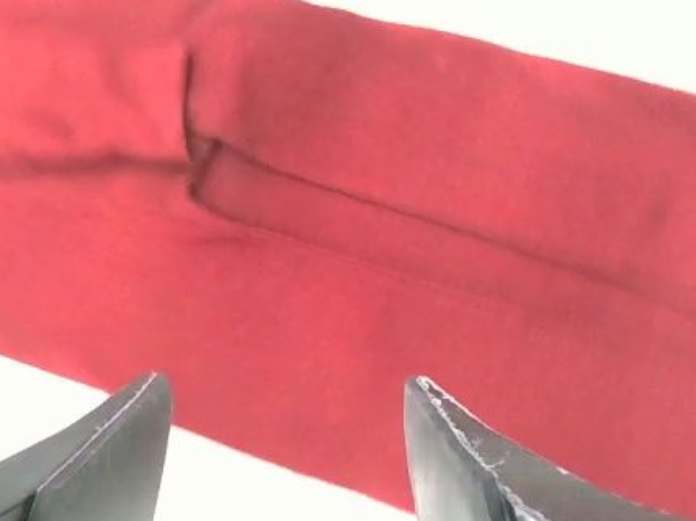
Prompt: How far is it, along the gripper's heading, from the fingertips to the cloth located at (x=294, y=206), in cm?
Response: Something like 18.1cm.

